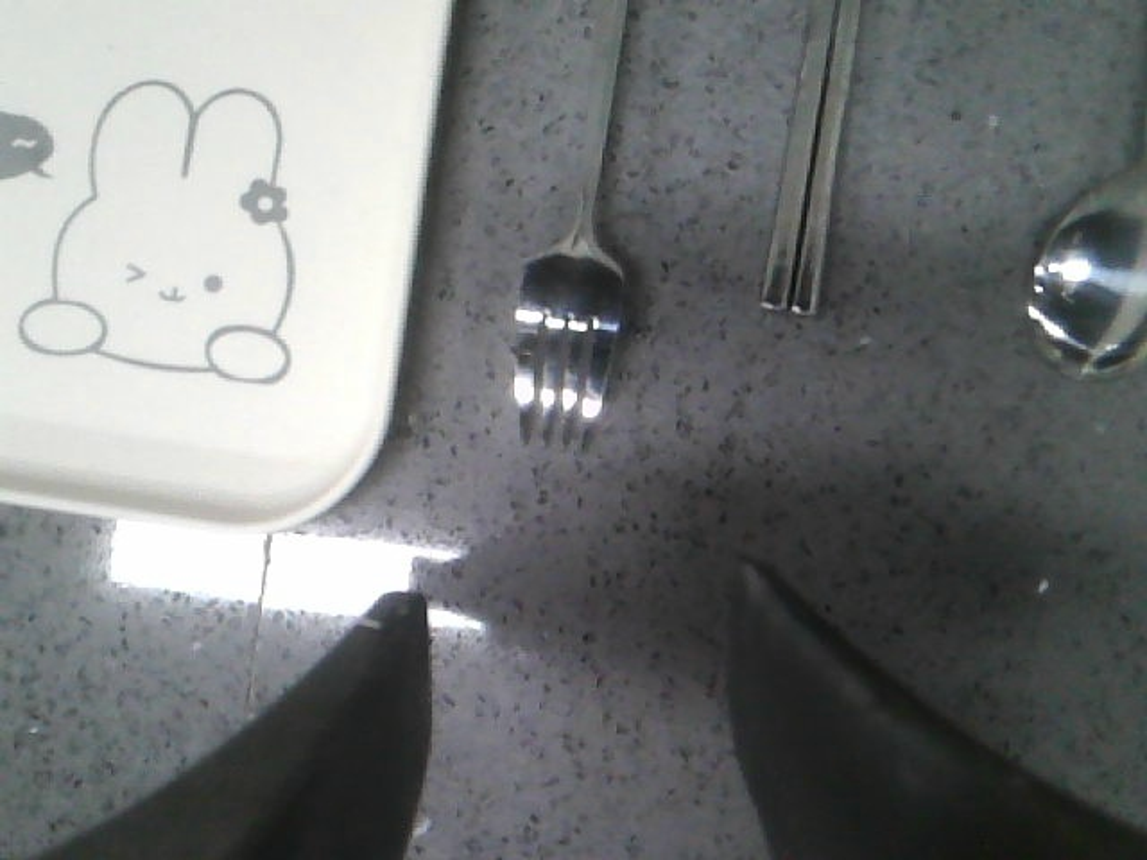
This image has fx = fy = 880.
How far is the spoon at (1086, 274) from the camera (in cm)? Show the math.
Real size ≈ 4.5 cm
Opposite edges: (1086, 194), (1086, 378)
Size in pixels = 378 − 194 = 184 px
Distance from the camera = focal length × real size / size in pixels = 880 × 4.5 / 184 = 21.5 cm
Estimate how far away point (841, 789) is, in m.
0.08
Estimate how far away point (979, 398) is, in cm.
21.3
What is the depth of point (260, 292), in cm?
21.8
